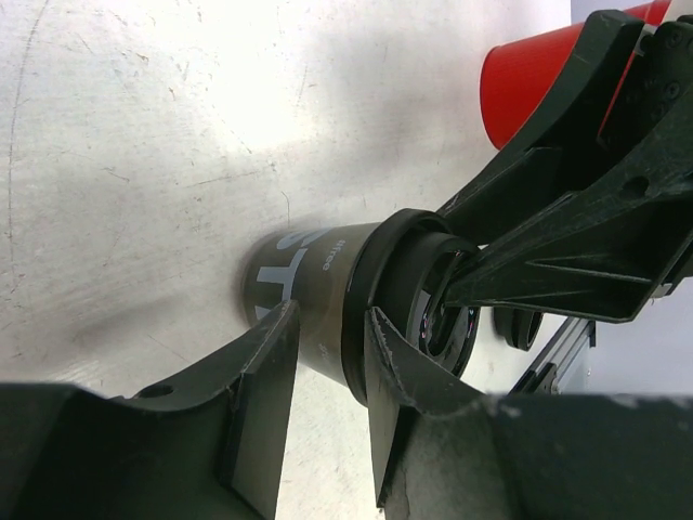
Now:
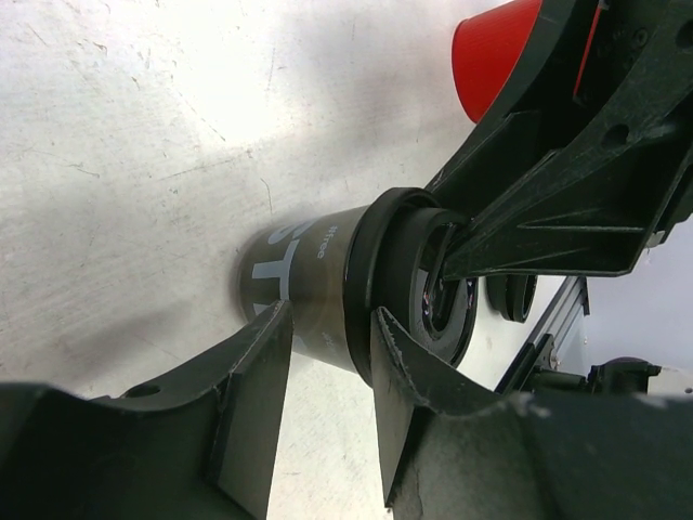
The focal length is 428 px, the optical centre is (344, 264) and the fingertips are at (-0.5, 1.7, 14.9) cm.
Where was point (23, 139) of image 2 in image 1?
[62, 141]
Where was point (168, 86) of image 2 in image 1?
[202, 97]
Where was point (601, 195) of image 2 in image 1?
[612, 242]
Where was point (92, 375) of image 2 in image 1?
[104, 369]
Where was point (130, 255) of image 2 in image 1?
[151, 257]
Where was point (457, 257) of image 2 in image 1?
[461, 285]
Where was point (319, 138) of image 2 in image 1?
[343, 155]
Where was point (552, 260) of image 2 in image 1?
[556, 299]
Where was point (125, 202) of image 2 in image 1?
[151, 206]
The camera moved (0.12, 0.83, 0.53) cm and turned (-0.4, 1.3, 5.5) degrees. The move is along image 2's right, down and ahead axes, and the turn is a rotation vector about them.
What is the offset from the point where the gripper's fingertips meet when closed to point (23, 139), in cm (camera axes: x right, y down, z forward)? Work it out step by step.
In image 1: (62, 141)
Lens distortion: small
Corrected for the turn = (62, 141) rotated by (0.4, -1.3, -5.5) degrees = (36, 164)
Disparity in y = 164 - 139 = 25 px
Pixels from centre = 164 - 264 = -100 px
Depth = (focal length * move down - pixels from centre * move ahead) / disparity = (428 * 0.83 - (-100) * 0.53) / 25 = (355.24 - (-53)) / 25 = 408.24 / 25 = 16.3 cm
Right of the camera ≈ -12.4 cm
Down from the camera ≈ -4.9 cm
From the fingertips = (right, down, depth) - fingertips = (-12.4, -4.9, 16.3) - (-0.5, 1.7, 14.9) = (-11.9, -6.6, 1.4) cm
Between the fingers? no
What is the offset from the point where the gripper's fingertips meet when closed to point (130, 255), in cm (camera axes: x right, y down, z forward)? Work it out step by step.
In image 1: (151, 257)
Lens distortion: small
Corrected for the turn = (151, 257) rotated by (0.4, -1.3, -5.5) degrees = (139, 273)
Disparity in y = 273 - 255 = 18 px
Pixels from centre = 273 - 264 = 9 px
Depth = (focal length * move down - pixels from centre * move ahead) / disparity = (428 * 0.83 - 9 * 0.53) / 18 = (355.24 - 4.77) / 18 = 350.47 / 18 = 19.5 cm
Right of the camera = (x - centre x) * depth / focal length = (130 - 344) * 19.5 / 428 = -9.8 cm
Down from the camera = (y - centre y) * depth / focal length = (255 - 264) * 19.5 / 428 = -0.4 cm
From the fingertips = (right, down, depth) - fingertips = (-9.8, -0.4, 19.5) - (-0.5, 1.7, 14.9) = (-9.3, -2.1, 4.6) cm
Between the fingers? no
